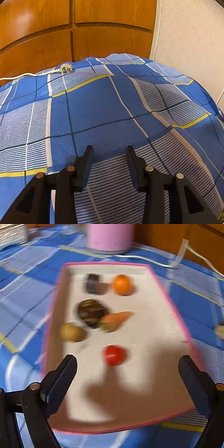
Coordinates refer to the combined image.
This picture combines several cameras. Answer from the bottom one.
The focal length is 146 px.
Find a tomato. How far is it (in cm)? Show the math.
Pixel: (114, 355)
Edges: (103, 355), (126, 355)
Span in the image = 126 − 103 = 23 px
Physical span ≈ 2.8 cm
Distance from the camera = focal length × physical span / span in the image = 146 × 2.8 / 23 = 17.8 cm
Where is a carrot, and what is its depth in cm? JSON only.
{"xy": [115, 319], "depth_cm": 20.9}
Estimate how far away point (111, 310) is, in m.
0.245
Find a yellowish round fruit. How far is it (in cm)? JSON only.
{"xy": [72, 332], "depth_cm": 17.7}
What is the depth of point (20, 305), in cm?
22.0
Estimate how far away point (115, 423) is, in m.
0.128
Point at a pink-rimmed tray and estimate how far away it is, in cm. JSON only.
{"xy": [175, 312], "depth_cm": 22.7}
